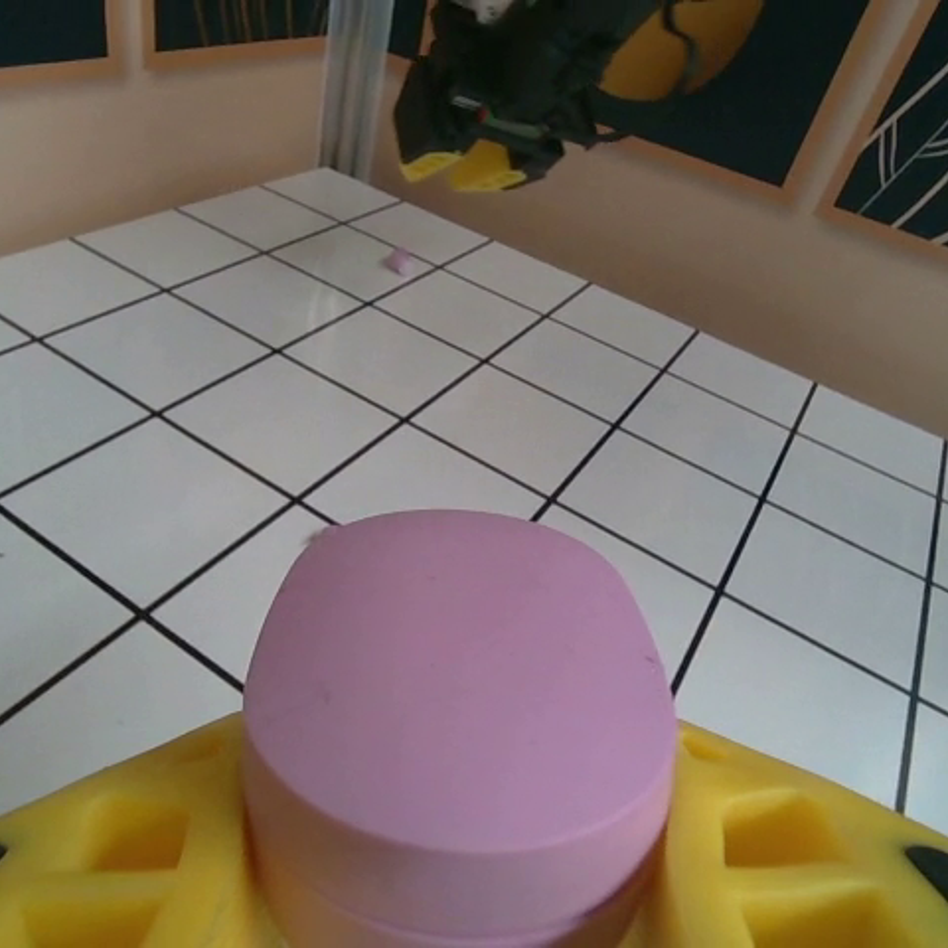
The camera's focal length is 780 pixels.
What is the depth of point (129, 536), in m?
0.357
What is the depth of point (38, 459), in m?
0.385
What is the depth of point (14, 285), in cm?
49.9
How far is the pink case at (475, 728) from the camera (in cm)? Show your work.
True size ~ 3.7 cm
Edge pixels: (243, 728), (676, 728)
Size in the image = 676 - 243 = 433 px
Depth = focal length * true size / size in the image = 780 * 3.7 / 433 = 6.7 cm
